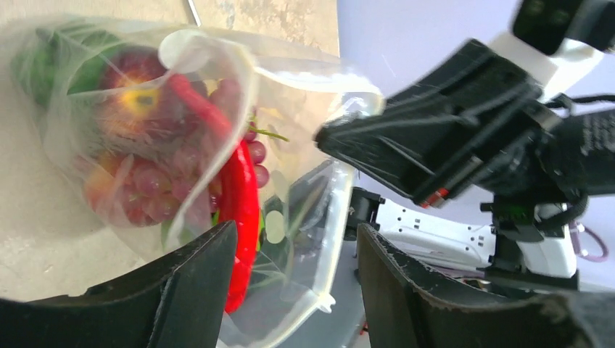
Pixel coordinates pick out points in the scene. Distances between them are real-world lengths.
### Work out how far the spot at pixel 23,170 is from the spot at pixel 253,228. Roughly is fine.
20 cm

### From the camera's point of view, is the spot at pixel 23,170 more than 40 cm away? True or false?
False

### If I'm looking through this camera, how far away is the spot at pixel 253,228? Roughly is fine.
19 cm

### Guess how far the spot at pixel 562,251 is from the lens. Roughly is fine.
38 cm

### How far away does the spot at pixel 326,279 sit from the point where this was shot? Roughly is fine.
21 cm

### Please tell me the depth of the spot at pixel 515,107 as seen from the camera. Roughly is fine.
18 cm

